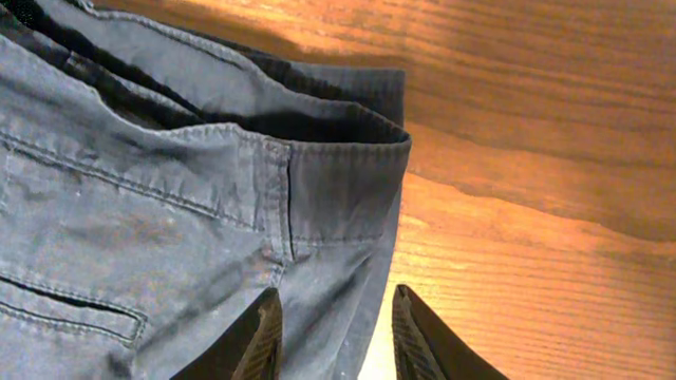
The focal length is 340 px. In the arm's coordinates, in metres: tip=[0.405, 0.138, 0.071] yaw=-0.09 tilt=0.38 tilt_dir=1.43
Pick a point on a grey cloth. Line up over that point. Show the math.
Grey cloth: pixel (205, 156)
Where the gripper would land: (332, 253)
Error right in the image ~ -0.062 m
Error up in the image ~ 0.047 m
Image right, in the arm's axes = (cos(yaw), sin(yaw)) = (cos(-0.09), sin(-0.09)) = (0.996, -0.090)
Image up, in the arm's axes = (-sin(yaw), cos(yaw)) = (0.090, 0.996)
Move = error right * image right + error up * image up = -0.062 * (0.996, -0.090) + 0.047 * (0.090, 0.996) = (-0.058, 0.052) m
Goal = tip + move = (0.405, 0.138) + (-0.058, 0.052) = (0.347, 0.190) m
Distance to move = sqrt((-0.058)**2 + 0.052**2) = 0.078 m
Lined up before moving (within 0.02 m)? 0.078 >= 0.02, so no
